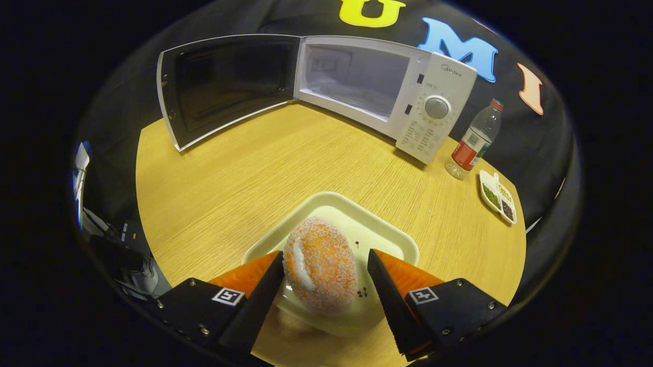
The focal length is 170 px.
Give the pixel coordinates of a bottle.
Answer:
[476, 139]

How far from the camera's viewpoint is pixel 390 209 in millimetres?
219

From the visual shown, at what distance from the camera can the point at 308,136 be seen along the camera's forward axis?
308mm

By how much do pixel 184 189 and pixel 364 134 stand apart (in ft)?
1.174

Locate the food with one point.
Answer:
[319, 266]

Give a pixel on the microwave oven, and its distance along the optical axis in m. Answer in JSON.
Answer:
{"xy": [409, 101], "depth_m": 0.252}

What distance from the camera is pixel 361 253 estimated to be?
6.66 inches

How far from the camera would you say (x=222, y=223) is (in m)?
0.167

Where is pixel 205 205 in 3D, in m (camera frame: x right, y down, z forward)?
(-0.155, 0.032, 0.176)

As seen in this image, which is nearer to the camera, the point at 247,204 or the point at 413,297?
the point at 413,297

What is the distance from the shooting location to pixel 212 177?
208 millimetres

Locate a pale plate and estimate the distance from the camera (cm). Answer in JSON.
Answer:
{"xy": [388, 236], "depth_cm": 18.5}

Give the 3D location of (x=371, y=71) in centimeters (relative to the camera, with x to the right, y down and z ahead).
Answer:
(9.8, -27.5, 28.2)

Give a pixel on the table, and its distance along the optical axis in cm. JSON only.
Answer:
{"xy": [224, 186], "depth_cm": 20.2}

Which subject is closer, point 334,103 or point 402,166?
point 402,166

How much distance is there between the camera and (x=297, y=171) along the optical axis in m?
0.241

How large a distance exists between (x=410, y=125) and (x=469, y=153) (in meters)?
0.149

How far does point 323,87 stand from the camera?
1.221ft

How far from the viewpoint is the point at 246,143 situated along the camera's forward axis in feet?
0.884

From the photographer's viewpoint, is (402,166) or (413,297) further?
(402,166)

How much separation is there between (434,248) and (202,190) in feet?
1.079

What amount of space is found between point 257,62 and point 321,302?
0.434 meters

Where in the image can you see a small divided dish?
[497, 194]
